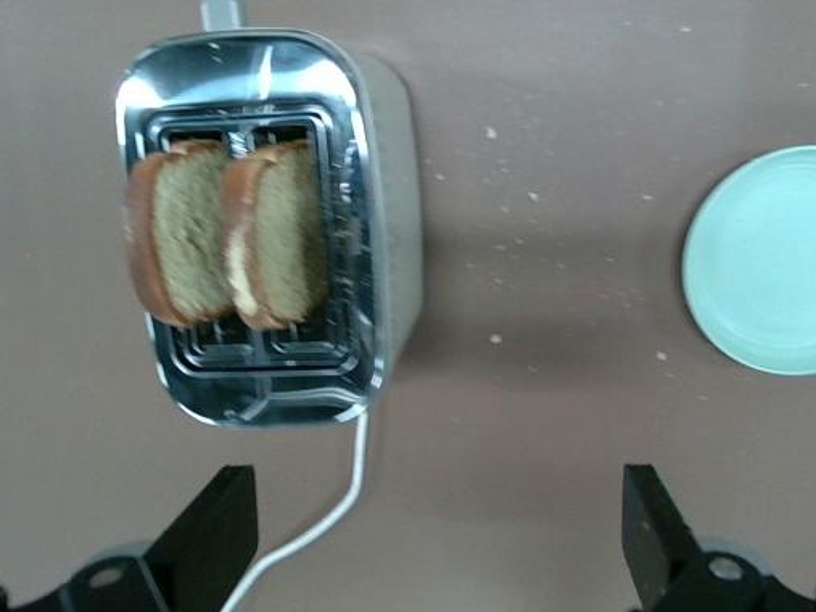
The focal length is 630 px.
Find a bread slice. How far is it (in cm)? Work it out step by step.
Pixel: (271, 187)
Opposite edges: (264, 149), (283, 327)
Span in the image = √((283 − 264)² + (327 − 149)²) = 179 px
Actual span ≈ 10.2 cm
Depth = focal length × actual span ÷ span in the image = 630 × 10.2 ÷ 179 = 35.9 cm
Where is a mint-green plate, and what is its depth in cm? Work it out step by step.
Pixel: (807, 243)
Opposite edges: (803, 147), (803, 374)
Span in the image = 374 − 147 = 227 px
Actual span ≈ 19.9 cm
Depth = focal length × actual span ÷ span in the image = 630 × 19.9 ÷ 227 = 55.2 cm
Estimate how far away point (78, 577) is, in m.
0.104
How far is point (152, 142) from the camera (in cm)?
36.9
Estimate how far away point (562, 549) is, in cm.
61.2
